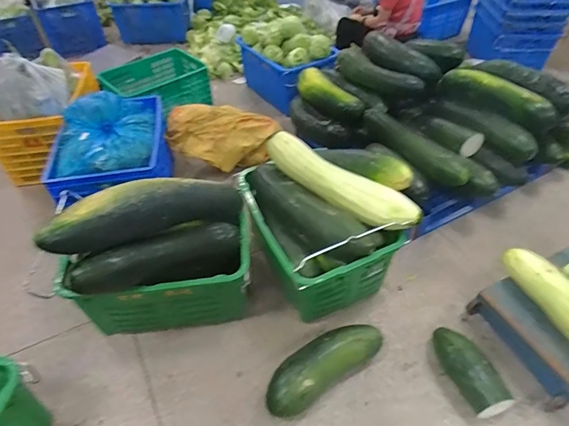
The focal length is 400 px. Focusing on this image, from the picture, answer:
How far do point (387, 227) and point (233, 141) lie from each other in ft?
4.128

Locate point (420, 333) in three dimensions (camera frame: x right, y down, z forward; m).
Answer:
(0.543, 0.485, 1.588)

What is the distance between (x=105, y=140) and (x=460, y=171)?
164.6 centimetres

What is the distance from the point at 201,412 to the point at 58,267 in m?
0.731

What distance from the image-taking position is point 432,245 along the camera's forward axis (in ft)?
6.446

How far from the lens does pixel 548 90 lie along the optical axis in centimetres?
194.2

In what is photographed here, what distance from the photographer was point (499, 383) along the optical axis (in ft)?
4.213

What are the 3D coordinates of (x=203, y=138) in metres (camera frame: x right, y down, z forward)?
(-0.475, -0.439, 2.332)

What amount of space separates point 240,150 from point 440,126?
3.734ft

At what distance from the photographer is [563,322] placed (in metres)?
1.341

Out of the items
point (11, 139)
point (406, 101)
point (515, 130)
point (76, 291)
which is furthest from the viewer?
point (11, 139)

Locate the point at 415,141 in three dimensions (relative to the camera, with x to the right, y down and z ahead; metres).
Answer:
(0.645, -0.353, 1.955)

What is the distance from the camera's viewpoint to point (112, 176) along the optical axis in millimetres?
1871

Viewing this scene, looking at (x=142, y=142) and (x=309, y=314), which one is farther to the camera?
(x=142, y=142)

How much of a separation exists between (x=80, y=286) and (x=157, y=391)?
49.9cm

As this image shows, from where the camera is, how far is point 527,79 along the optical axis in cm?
200.0

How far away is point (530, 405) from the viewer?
4.485ft

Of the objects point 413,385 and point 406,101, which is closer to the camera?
point 413,385

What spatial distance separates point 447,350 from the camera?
1.428 m

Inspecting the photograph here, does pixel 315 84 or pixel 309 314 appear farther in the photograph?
pixel 315 84

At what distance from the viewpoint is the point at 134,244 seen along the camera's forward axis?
139.8 centimetres

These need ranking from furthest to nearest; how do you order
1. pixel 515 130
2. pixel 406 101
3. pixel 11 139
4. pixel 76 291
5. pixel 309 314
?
pixel 11 139, pixel 406 101, pixel 515 130, pixel 309 314, pixel 76 291

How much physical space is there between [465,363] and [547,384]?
285 millimetres
